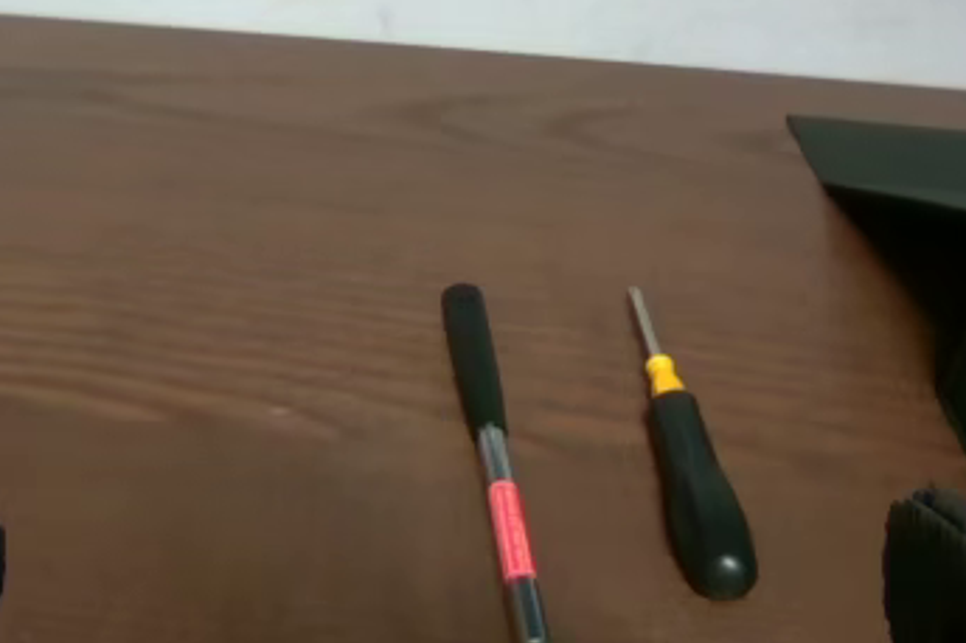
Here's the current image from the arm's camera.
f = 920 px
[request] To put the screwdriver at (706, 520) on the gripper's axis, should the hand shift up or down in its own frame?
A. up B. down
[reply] B. down
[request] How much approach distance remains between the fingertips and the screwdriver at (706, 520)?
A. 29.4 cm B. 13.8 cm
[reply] B. 13.8 cm
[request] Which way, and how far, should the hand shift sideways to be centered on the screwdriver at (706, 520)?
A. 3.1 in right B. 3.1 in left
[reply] A. 3.1 in right
